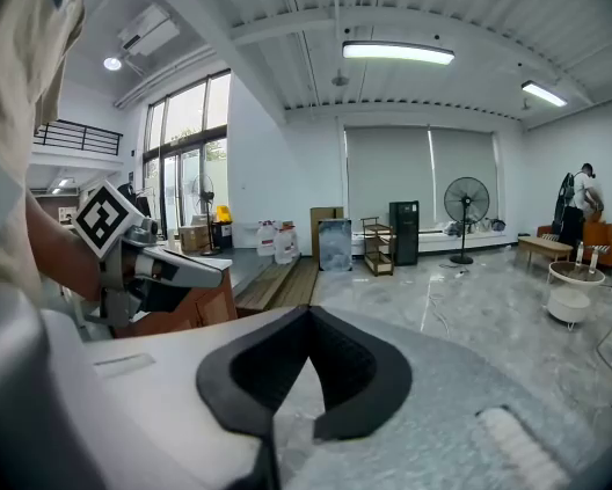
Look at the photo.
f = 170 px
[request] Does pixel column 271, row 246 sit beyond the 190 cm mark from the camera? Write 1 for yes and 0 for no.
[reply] 1
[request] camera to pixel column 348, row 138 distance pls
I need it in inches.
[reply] 108.5 in
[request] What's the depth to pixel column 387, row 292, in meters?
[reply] 1.911 m
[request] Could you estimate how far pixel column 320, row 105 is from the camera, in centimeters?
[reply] 249.2 cm
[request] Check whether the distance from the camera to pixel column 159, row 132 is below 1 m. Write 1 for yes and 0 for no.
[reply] 0
